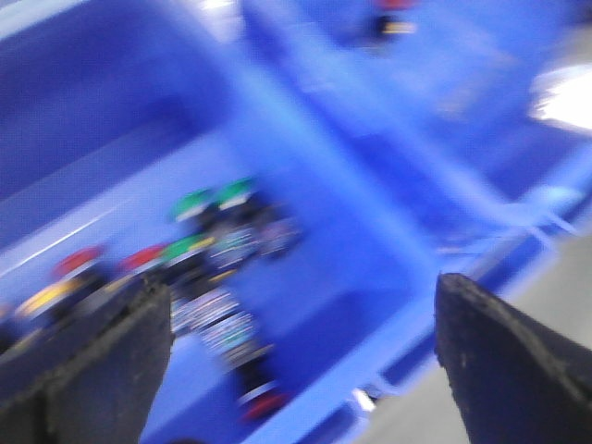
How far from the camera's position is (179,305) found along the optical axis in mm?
366

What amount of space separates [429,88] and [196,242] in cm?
31.3

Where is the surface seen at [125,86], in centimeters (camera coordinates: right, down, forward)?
(-15.2, -10.4, 40.8)

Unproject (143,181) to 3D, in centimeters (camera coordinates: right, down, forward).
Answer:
(-14.7, -2.0, 44.1)

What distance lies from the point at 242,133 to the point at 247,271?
124mm

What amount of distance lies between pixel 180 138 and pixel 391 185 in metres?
0.226

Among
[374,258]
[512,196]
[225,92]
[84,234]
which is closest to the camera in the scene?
[374,258]

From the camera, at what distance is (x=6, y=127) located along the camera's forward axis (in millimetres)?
363

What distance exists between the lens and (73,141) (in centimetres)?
42.0

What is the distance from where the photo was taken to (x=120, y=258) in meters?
0.405

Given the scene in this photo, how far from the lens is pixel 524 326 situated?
84 millimetres

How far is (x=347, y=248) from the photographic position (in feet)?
1.176

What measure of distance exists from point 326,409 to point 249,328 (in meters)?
0.145

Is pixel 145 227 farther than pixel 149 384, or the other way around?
pixel 145 227

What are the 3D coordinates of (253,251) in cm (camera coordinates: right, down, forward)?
(-3.7, 4.1, 39.2)

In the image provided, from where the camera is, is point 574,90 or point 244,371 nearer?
point 244,371

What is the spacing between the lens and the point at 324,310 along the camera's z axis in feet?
1.298

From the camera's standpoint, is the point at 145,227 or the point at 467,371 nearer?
the point at 467,371

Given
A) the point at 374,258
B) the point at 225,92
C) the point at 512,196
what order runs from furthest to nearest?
1. the point at 512,196
2. the point at 225,92
3. the point at 374,258

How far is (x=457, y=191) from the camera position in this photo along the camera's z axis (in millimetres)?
294

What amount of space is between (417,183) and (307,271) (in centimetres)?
13.7

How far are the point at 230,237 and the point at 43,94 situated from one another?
18.5 centimetres

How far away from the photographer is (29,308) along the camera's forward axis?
36.9cm
